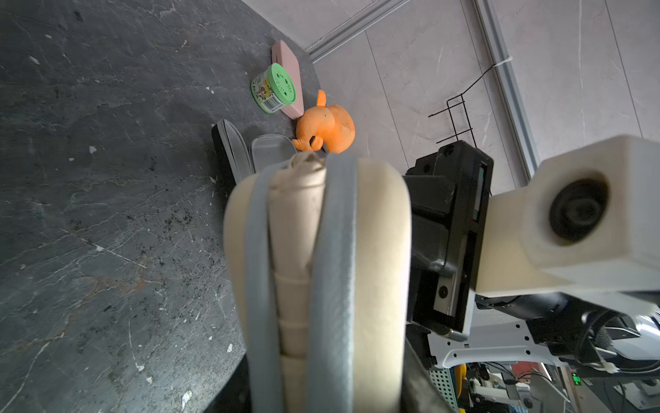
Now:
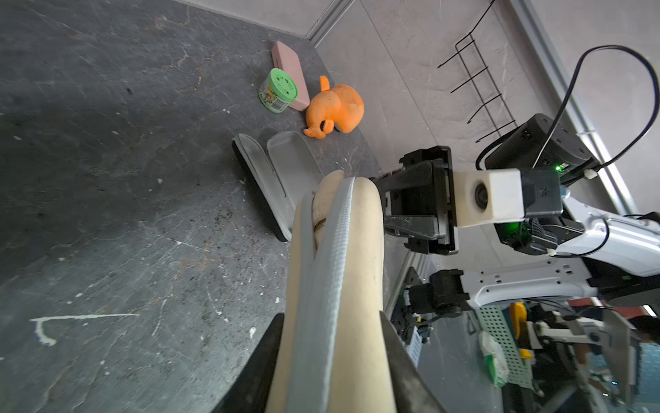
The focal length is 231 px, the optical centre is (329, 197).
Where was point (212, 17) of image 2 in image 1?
out of view
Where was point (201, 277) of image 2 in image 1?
[124, 307]
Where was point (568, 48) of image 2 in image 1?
[540, 131]
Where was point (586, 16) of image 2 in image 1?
[556, 108]
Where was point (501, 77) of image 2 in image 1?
[481, 140]
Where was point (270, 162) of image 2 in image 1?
[252, 165]
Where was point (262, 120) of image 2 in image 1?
[250, 115]
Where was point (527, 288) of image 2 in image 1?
[499, 355]
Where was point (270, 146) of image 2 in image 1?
[254, 146]
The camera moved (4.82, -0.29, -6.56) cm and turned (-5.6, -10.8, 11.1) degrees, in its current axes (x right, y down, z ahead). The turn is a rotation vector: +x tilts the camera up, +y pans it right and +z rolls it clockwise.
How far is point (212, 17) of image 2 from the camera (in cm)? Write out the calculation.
Match in image 1: out of view, so can't triangulate
Depth ≈ 47.1 cm
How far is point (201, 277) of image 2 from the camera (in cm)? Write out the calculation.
Match in image 1: (124, 307)
Lens distortion: small
Without the rotation = (124, 307) rotated by (5.6, 10.8, -11.1) degrees = (216, 297)
Shift in y = 297 - 277 = 20 px
Pixels from centre = 297 - 197 = 100 px
Depth = (focal length * move down - pixels from centre * move ahead) / shift = (231 * (-0.29) - 100 * (-6.56)) / 20 = (-66.99 - (-656)) / 20 = 589.01 / 20 = 29.5 cm
